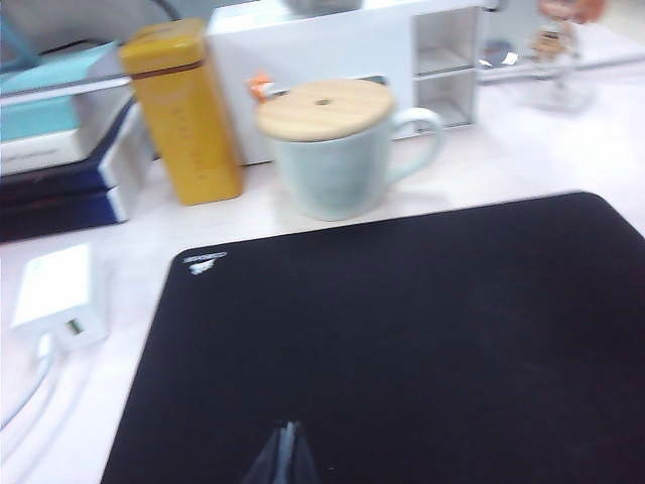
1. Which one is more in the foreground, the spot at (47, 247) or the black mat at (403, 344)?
The black mat at (403, 344).
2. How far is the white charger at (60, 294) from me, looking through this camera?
0.284 m.
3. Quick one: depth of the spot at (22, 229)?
0.388 m.
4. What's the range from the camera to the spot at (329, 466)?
0.202 m.
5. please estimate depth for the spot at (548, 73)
0.521 m.
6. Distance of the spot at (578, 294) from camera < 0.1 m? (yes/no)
No.
